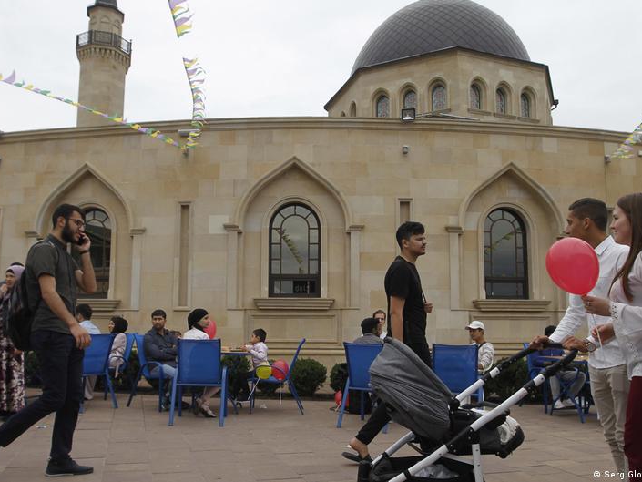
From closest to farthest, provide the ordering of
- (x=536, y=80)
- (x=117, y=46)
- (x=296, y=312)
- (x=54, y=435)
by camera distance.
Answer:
1. (x=54, y=435)
2. (x=296, y=312)
3. (x=536, y=80)
4. (x=117, y=46)

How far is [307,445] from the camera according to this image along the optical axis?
647cm

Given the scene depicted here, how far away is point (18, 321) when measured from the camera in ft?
16.4

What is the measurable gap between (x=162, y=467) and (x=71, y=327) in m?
1.45

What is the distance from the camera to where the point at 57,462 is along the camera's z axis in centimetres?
490

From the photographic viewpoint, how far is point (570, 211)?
14.3ft

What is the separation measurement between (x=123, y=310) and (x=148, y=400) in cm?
423

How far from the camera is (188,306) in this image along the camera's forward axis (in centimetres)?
1337

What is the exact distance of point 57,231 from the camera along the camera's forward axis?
5.19m

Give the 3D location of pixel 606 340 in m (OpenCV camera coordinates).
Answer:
(1.72, 0.60, 3.87)

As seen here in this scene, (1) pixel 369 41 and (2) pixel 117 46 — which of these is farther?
(2) pixel 117 46

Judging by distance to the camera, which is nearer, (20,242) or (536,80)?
(20,242)

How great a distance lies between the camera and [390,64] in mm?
23210

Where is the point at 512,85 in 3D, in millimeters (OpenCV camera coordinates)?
(6833, -5562, 22992)

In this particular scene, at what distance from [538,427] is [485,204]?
6.98m

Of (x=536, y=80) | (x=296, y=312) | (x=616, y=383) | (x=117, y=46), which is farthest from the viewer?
(x=117, y=46)

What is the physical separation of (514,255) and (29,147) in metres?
11.0

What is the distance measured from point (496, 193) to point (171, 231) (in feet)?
23.1

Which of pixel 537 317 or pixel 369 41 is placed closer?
pixel 537 317

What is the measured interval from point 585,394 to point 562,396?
302 millimetres

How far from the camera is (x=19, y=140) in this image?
47.3ft

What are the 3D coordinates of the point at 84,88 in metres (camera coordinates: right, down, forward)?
(-12.39, -7.96, 34.10)

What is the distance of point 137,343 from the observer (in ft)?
32.2
